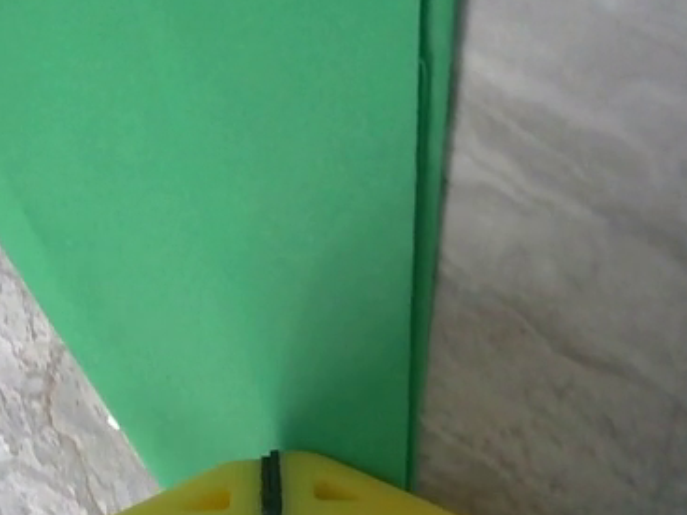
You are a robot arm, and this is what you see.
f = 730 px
> Tell me how far into the scene the point at 25,383 sits, measured from the camera. Tell me briefly.
Estimated at 12.4 centimeters.
> How far does the point at 387,45 lie from the point of view of this shot? Answer in a sentence.
It's roughly 6.8 centimeters from the lens.
> How much distance separates the camera from the point at 648,217? Tell me briefly.
6.6 centimeters or so.
> How distant is the point at 90,111 from the point at 223,443? Tell me briefly.
About 4.6 centimeters.
> Depth of the point at 90,111 from the viewer? Tell me briefly.
Depth: 8.9 centimeters.
